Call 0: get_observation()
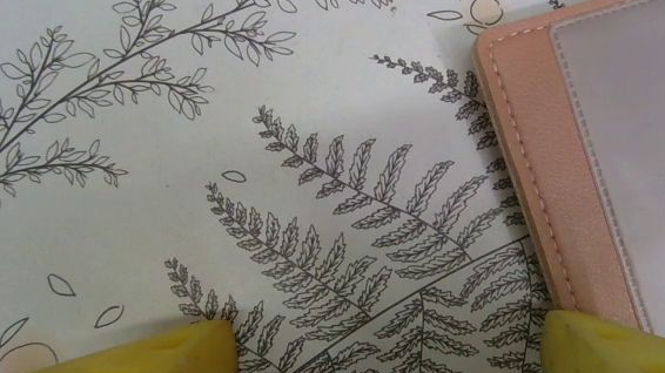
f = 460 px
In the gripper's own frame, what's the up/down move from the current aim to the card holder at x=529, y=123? Up 3.9 centimetres
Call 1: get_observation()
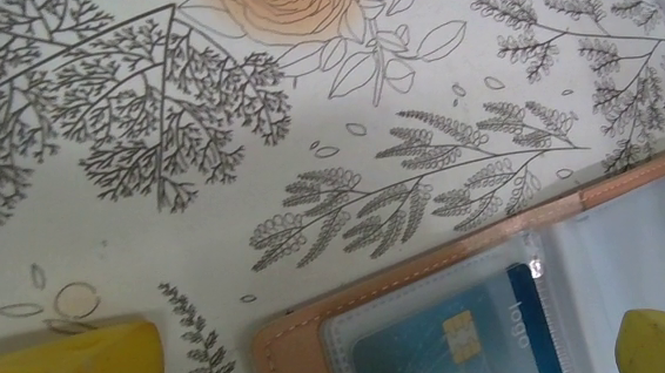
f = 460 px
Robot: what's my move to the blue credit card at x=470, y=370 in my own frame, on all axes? Right 2.1 centimetres, down 2.4 centimetres, forward 1.3 centimetres
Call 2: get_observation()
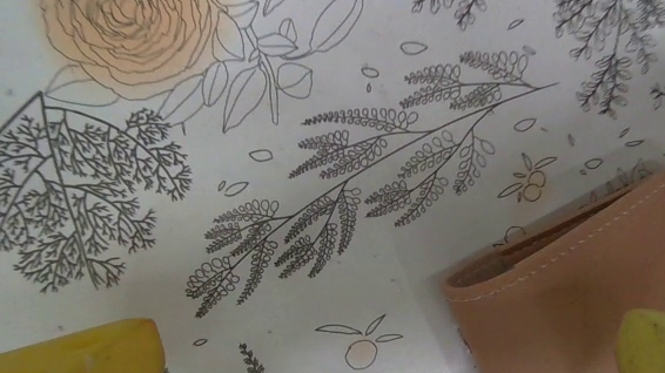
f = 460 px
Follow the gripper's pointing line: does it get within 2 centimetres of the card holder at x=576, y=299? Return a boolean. False
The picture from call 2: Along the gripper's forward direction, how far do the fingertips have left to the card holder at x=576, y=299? 1.8 centimetres
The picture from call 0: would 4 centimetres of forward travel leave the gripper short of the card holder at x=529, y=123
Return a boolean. False
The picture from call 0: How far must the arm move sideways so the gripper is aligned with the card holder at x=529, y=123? Right 2.9 centimetres
